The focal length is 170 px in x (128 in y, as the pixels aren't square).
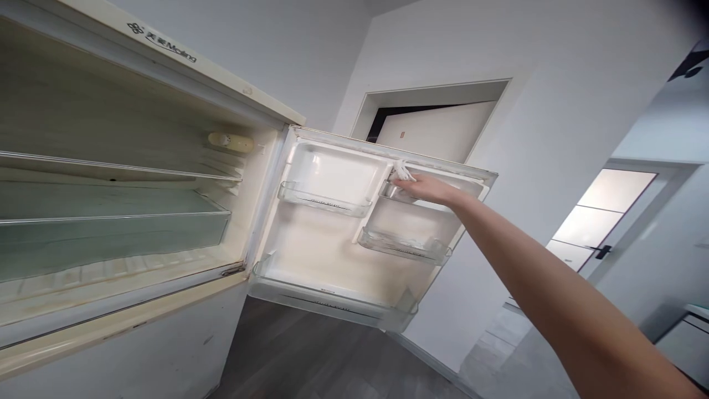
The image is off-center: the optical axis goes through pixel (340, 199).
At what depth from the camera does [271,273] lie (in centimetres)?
50.4

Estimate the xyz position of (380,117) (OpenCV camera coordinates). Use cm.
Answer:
(34.1, -93.6, 147.1)

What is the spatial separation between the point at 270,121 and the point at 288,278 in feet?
1.823

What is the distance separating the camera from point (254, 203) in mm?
508

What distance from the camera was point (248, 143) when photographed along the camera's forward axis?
49.3 centimetres

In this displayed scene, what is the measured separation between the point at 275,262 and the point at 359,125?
53.55 inches

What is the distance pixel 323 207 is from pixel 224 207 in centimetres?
43.3

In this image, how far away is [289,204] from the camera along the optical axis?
458 mm

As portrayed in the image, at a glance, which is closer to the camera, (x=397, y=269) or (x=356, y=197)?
(x=356, y=197)

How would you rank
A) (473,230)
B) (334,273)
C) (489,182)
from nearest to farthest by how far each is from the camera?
(473,230)
(489,182)
(334,273)

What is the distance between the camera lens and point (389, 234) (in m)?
0.441

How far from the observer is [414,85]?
1098 millimetres

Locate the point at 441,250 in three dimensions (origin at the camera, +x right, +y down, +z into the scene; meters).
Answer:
(0.231, 0.151, 0.391)

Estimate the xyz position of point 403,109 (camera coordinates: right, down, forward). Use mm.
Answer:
(535, -1013, 1451)

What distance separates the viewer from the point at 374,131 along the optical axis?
1.516 meters

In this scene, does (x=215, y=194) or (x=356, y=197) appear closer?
(x=356, y=197)

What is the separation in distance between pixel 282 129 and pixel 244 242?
1.505 feet

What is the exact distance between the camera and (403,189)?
0.321 m

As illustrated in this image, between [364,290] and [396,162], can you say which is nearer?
[396,162]

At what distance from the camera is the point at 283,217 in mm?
467

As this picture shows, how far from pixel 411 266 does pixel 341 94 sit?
1589 mm

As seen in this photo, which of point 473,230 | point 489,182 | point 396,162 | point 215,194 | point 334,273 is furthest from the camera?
point 215,194

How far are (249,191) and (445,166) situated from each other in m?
0.533
